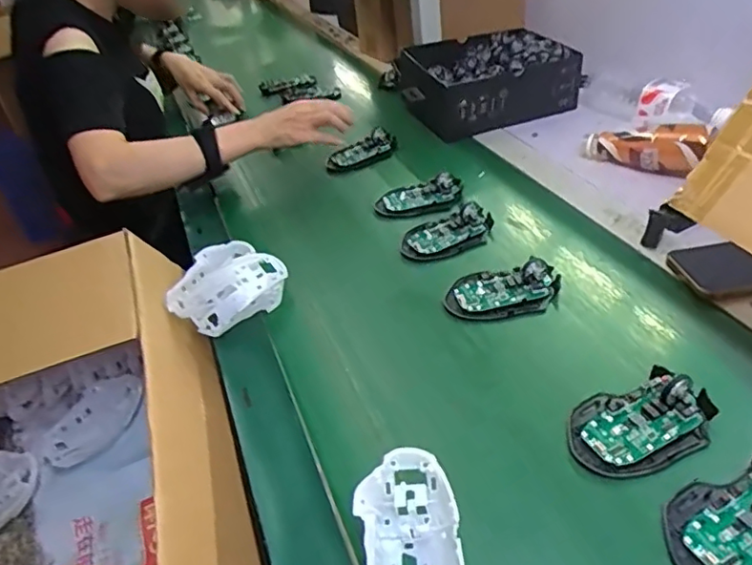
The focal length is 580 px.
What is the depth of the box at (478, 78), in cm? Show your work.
Edge pixels: (402, 97), (582, 66)
Actual size ≈ 30.8 cm
Size in pixels = √((582 - 402)² + (97 - 66)²) = 183 px
Depth = focal length × actual size / size in pixels = 580 × 30.8 / 183 = 97.6 cm
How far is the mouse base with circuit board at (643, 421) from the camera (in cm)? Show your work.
Edge pixels: (572, 456), (706, 392)
Actual size ≈ 11.5 cm
Size in pixels = √((706 - 572)² + (456 - 392)²) = 148 px
Depth = focal length × actual size / size in pixels = 580 × 11.5 / 148 = 45.1 cm
